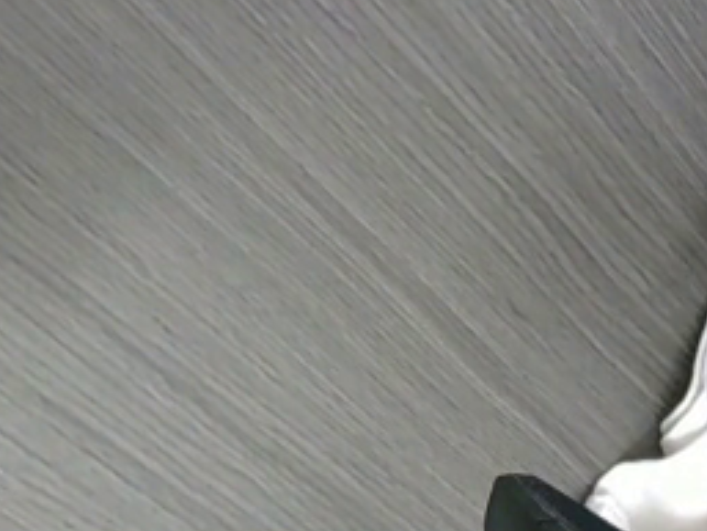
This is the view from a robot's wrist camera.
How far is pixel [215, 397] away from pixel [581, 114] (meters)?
0.144 meters
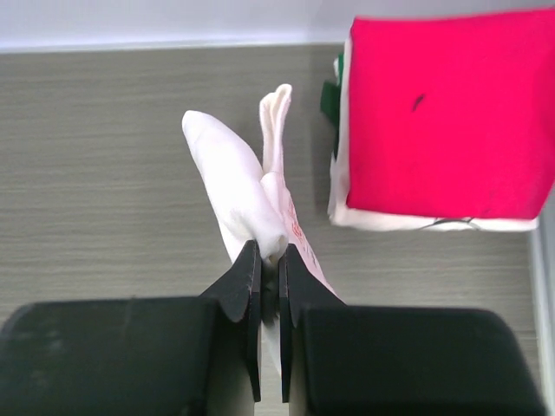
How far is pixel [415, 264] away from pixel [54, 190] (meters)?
0.509 meters
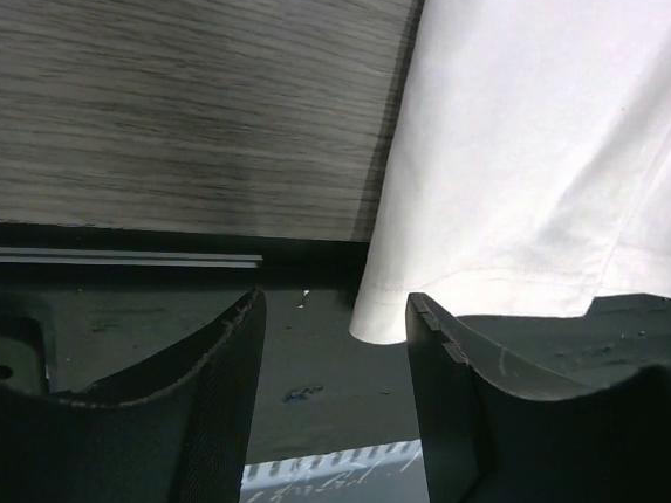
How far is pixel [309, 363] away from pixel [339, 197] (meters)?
0.076 meters
